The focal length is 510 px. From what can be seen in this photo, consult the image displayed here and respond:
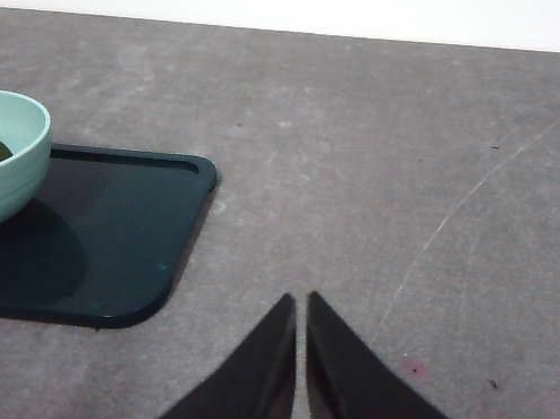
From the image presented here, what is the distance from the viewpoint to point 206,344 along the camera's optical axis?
0.255 metres

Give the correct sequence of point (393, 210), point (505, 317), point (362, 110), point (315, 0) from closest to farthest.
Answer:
point (505, 317), point (393, 210), point (362, 110), point (315, 0)

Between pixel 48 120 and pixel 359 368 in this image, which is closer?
pixel 359 368

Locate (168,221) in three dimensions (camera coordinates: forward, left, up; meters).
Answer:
(0.325, 0.070, -0.007)

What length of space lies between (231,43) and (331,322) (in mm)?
563

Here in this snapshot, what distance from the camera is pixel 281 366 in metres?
0.094

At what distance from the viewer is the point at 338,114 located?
1.538 ft

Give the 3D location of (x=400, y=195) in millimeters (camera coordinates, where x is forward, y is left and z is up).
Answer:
(366, -87, 10)

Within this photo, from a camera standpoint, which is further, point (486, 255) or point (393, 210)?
point (393, 210)

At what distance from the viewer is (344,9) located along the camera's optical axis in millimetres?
640

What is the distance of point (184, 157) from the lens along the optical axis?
38.3 centimetres

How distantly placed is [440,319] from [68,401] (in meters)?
0.183

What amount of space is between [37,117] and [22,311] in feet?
0.421

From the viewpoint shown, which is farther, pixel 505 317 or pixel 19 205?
pixel 19 205

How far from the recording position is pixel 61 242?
30.6 centimetres

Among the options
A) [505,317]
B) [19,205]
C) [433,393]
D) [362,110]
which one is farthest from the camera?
[362,110]

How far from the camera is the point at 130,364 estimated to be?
0.245 metres

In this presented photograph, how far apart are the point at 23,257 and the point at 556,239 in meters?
0.326

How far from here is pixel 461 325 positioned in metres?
0.270

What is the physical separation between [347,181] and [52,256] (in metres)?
0.201

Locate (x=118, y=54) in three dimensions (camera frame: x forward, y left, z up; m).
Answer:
(0.569, 0.179, 0.172)

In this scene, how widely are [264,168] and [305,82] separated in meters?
0.179

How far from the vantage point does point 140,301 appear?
10.55 inches
